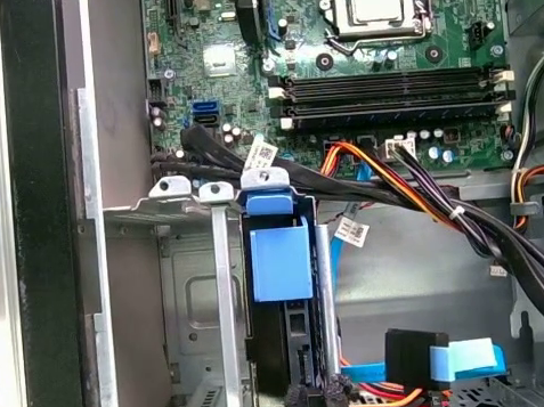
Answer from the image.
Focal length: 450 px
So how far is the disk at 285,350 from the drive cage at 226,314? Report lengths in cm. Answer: Straight line: 2.6 centimetres.
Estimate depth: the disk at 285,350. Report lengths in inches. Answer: Around 6.4 inches.
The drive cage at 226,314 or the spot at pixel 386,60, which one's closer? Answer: The drive cage at 226,314, by the look of it.
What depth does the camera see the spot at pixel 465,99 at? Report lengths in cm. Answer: It's 29.7 centimetres away.
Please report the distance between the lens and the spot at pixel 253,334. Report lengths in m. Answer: The spot at pixel 253,334 sits about 0.164 metres away.
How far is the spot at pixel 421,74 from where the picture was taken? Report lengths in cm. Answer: 30.1 centimetres.
